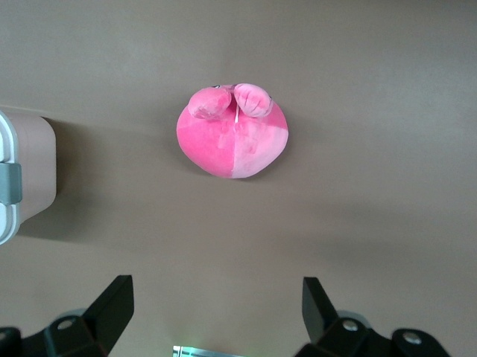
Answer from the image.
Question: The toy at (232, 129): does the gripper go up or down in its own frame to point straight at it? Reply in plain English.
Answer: In the gripper's own frame, the vertical direction toward the toy at (232, 129) is up.

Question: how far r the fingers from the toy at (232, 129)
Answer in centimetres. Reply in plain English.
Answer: The gap from the gripper tips to the toy at (232, 129) is around 28.3cm.

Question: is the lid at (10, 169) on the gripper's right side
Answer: no

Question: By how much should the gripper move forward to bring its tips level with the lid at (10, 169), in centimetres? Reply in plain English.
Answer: Measured along the approach axis, the fingertips are short of the lid at (10, 169) by 28.1cm.

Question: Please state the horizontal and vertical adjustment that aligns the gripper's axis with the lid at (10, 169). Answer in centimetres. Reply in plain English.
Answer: The in-plane displacement from the gripper axis to the lid at (10, 169) amounts to 33.6cm to the left and 4.4cm up.

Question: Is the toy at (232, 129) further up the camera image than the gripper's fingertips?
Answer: Yes.

